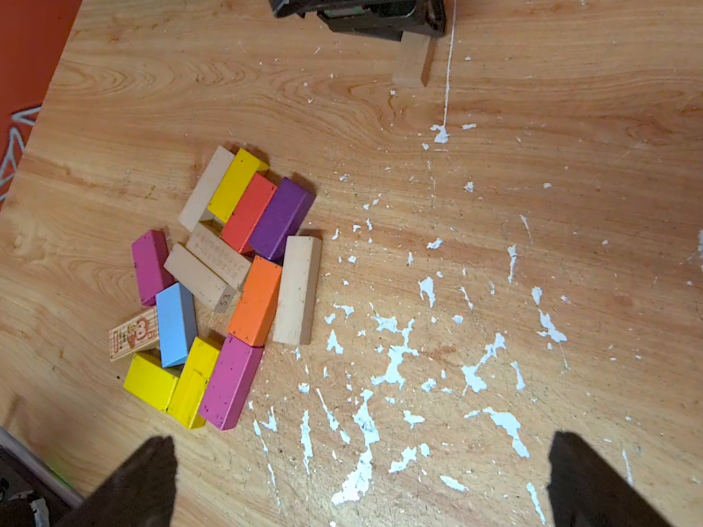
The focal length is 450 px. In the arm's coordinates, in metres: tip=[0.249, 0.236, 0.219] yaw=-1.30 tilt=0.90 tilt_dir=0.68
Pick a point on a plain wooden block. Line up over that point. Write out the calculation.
Plain wooden block: pixel (295, 312)
Where the gripper would land: (518, 406)
Offset right in the image ≈ -0.152 m
Offset up in the image ≈ 0.057 m
Image right, in the arm's axes = (cos(yaw), sin(yaw)) = (cos(-1.30), sin(-1.30)) = (0.267, -0.964)
Image up, in the arm's axes = (-sin(yaw), cos(yaw)) = (0.964, 0.267)
Move = offset right × image right + offset up × image up = -0.152 × (0.267, -0.964) + 0.057 × (0.964, 0.267) = (0.014, 0.162) m
Target = tip + move = (0.249, 0.236) + (0.014, 0.162) = (0.263, 0.398) m
Length of the move = √(0.014² + 0.162²) = 0.163 m
Lined up before moving (within 0.02 m)? 0.163 ≥ 0.02, so no
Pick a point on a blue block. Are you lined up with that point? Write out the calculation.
Blue block: pixel (175, 304)
Where the gripper would land: (518, 406)
Offset right in the image ≈ -0.273 m
Offset up in the image ≈ 0.068 m
Image right, in the arm's axes = (cos(yaw), sin(yaw)) = (cos(-1.30), sin(-1.30)) = (0.267, -0.964)
Image up, in the arm's axes = (-sin(yaw), cos(yaw)) = (0.964, 0.267)
Move = offset right × image right + offset up × image up = -0.273 × (0.267, -0.964) + 0.068 × (0.964, 0.267) = (-0.007, 0.281) m
Target = tip + move = (0.249, 0.236) + (-0.007, 0.281) = (0.242, 0.517) m
Length of the move = √((-0.007)² + 0.281²) = 0.281 m
Lined up (within 0.02 m)? 0.281 ≥ 0.02, so no
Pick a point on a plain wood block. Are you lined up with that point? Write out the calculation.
Plain wood block: pixel (198, 204)
Where the gripper would land: (518, 406)
Offset right in the image ≈ -0.259 m
Offset up in the image ≈ 0.151 m
Image right, in the arm's axes = (cos(yaw), sin(yaw)) = (cos(-1.30), sin(-1.30)) = (0.267, -0.964)
Image up, in the arm's axes = (-sin(yaw), cos(yaw)) = (0.964, 0.267)
Move = offset right × image right + offset up × image up = -0.259 × (0.267, -0.964) + 0.151 × (0.964, 0.267) = (0.076, 0.290) m
Target = tip + move = (0.249, 0.236) + (0.076, 0.290) = (0.325, 0.526) m
Length of the move = √(0.076² + 0.290²) = 0.300 m
Lined up (within 0.02 m)? 0.300 ≥ 0.02, so no
